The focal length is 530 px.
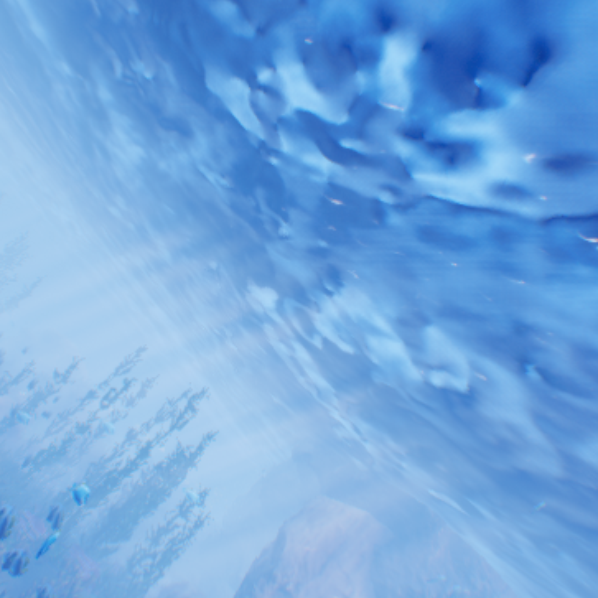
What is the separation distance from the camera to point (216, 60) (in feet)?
38.4

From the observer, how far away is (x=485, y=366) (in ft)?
42.7

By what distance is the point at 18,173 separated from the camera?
51095 millimetres

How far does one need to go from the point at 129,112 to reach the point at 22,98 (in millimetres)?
14615

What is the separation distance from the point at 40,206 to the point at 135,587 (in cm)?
4952

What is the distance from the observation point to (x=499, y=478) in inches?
671

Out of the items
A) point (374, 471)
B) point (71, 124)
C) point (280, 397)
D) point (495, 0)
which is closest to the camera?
point (495, 0)

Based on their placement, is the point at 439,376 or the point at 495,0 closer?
the point at 495,0

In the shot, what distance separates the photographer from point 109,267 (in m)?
49.0

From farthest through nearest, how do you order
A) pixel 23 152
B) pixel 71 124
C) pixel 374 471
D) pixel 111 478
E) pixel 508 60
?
1. pixel 23 152
2. pixel 374 471
3. pixel 71 124
4. pixel 111 478
5. pixel 508 60

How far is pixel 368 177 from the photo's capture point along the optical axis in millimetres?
10923

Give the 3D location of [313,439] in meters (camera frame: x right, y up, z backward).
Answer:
(0.69, -8.59, -33.56)

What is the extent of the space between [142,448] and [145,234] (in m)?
13.5

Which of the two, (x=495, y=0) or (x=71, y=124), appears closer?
(x=495, y=0)

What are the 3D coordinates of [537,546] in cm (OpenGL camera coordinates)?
(762, -799, -1874)

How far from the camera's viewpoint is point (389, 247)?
40.2 feet

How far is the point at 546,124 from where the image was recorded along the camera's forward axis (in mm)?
7431

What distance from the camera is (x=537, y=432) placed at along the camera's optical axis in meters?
13.5

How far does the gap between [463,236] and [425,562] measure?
18.2m

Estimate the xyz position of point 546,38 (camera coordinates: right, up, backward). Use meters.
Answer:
(2.93, 3.16, -6.60)

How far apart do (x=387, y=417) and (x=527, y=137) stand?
14.4m

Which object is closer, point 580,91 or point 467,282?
point 580,91

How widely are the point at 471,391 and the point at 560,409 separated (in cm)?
251
